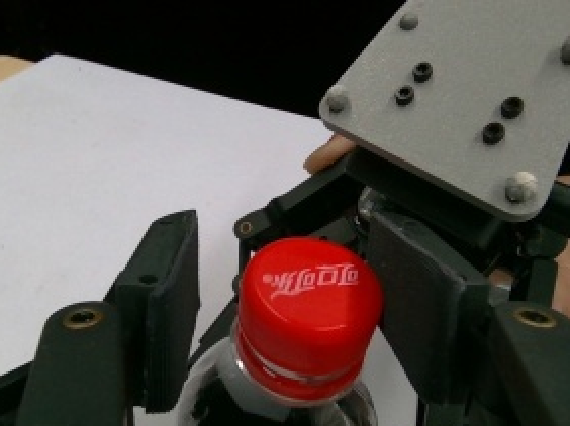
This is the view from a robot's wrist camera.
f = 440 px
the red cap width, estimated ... 2.6 cm
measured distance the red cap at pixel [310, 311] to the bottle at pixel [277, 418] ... 2.7 cm
